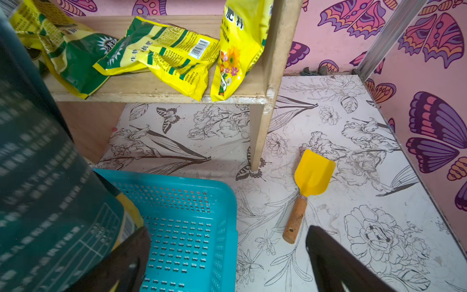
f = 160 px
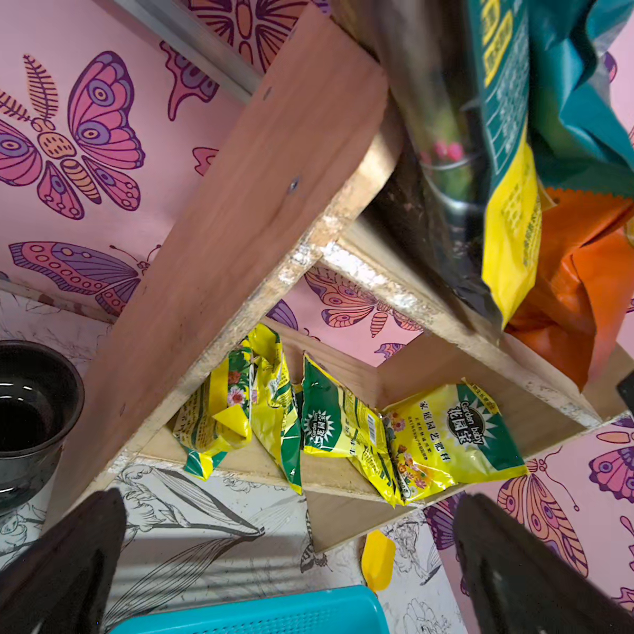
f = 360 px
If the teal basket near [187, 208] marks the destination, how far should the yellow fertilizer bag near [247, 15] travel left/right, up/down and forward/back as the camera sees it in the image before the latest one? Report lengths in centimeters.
left by 9.8 centimetres, down by 22.4 centimetres, forward by 17.5 centimetres

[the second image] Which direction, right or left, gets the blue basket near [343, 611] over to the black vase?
left

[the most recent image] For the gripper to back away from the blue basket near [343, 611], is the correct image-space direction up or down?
up

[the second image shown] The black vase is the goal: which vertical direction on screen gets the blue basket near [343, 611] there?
up

